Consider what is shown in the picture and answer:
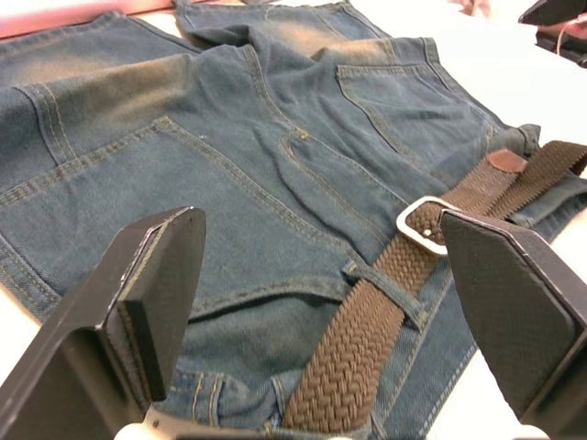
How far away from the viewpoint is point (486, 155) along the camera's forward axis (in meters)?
0.36

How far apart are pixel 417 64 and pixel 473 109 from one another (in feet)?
0.32

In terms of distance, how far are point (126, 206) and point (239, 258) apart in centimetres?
8.8

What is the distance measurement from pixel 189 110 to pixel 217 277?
0.18 metres

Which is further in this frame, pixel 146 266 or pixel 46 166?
pixel 46 166

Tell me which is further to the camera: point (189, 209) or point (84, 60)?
point (84, 60)

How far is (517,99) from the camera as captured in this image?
495 mm

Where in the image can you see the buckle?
[425, 224]

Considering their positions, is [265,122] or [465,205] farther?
[265,122]

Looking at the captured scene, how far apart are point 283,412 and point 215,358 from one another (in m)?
0.04

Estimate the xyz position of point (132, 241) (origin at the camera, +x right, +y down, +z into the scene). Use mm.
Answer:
(-32, 5, 73)

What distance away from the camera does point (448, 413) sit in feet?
0.63

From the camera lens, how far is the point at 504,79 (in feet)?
1.75

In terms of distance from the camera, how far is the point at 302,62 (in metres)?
0.39

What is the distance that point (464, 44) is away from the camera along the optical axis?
60.1 cm

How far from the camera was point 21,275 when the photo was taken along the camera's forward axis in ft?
0.66

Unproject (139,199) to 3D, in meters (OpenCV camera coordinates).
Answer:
(-0.107, -0.013, 0.255)

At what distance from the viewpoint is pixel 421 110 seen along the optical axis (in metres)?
0.40
